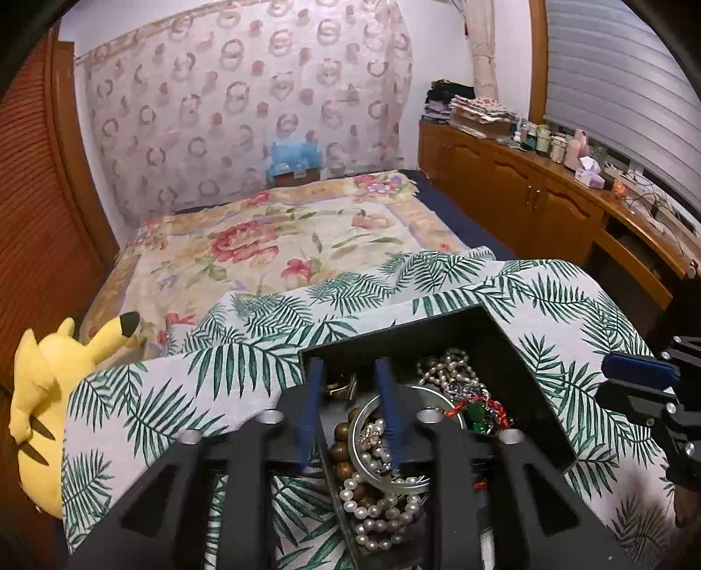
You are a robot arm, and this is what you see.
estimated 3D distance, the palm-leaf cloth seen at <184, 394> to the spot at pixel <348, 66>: 198.1 cm
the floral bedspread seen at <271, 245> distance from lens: 86.3 cm
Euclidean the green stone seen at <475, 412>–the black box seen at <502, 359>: 3.9 cm
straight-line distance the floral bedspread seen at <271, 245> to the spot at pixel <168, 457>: 86.7 cm
